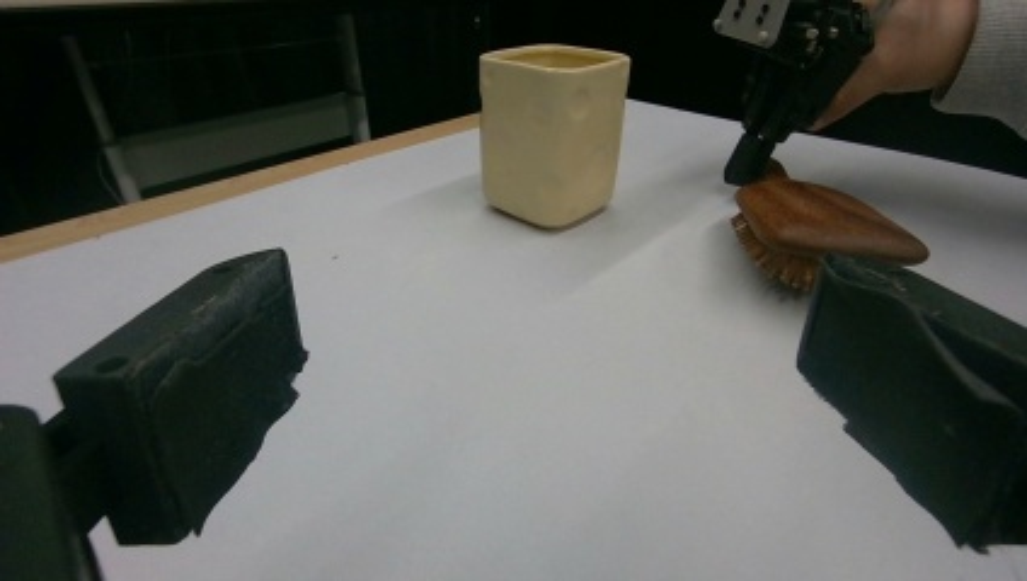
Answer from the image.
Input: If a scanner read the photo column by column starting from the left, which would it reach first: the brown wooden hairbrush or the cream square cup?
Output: the cream square cup
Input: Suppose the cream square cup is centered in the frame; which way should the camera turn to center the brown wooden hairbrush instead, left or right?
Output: right
